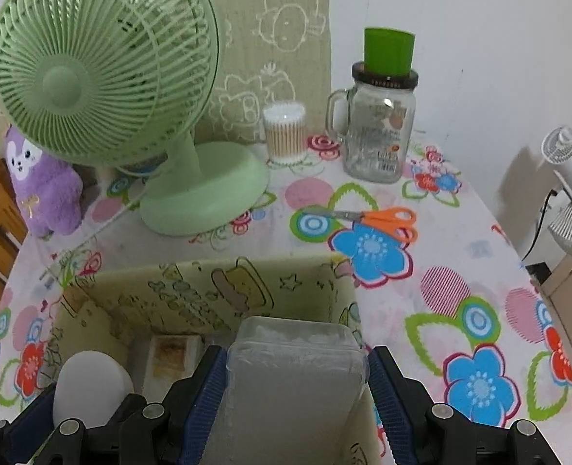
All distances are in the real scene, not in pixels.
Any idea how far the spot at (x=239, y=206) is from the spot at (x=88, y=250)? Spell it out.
twenty-one centimetres
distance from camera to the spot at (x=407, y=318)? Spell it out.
twenty-four centimetres
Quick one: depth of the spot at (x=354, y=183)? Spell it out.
thirty-six centimetres
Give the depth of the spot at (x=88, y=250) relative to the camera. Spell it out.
thirty-four centimetres
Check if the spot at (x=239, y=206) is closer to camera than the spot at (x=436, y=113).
yes
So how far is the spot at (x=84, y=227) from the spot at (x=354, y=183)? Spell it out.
thirty-eight centimetres
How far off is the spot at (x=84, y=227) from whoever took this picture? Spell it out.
thirty-seven centimetres
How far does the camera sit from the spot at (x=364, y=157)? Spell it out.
thirty-four centimetres
